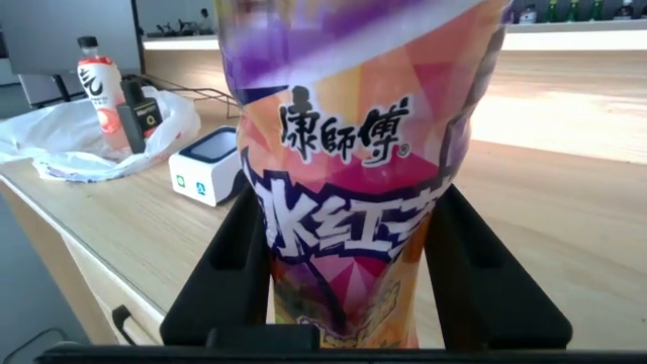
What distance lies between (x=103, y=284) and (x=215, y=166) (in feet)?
0.615

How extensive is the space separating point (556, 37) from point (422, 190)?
0.402m

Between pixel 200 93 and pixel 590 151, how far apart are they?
944 millimetres

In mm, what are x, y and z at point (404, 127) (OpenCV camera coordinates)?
(16, -11, 66)

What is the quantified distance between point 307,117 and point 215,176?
0.379 meters

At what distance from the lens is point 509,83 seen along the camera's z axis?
48.5 cm

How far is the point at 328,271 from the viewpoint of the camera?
3.51 inches

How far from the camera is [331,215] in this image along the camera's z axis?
78 millimetres

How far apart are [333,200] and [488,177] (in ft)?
1.418

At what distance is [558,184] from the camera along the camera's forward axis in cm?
41.4

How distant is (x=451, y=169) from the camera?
80mm

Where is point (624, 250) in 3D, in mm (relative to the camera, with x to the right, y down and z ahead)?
(282, 62, 310)

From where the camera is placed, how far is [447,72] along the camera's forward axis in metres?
0.062

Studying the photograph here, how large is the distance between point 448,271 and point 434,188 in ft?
0.085

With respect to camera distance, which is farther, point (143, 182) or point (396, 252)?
point (143, 182)

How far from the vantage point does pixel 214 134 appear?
1.647 feet

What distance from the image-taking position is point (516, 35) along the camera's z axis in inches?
14.65

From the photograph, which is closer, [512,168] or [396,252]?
[396,252]

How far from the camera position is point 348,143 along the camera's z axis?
66 mm

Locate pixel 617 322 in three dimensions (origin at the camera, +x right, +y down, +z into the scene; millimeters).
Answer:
(220, 104, 249)

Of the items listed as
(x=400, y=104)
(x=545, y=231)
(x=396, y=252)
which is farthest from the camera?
(x=545, y=231)

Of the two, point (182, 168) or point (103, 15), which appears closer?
point (182, 168)

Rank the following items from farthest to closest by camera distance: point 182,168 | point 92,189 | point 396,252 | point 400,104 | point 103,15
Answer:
point 103,15 > point 92,189 > point 182,168 > point 396,252 > point 400,104
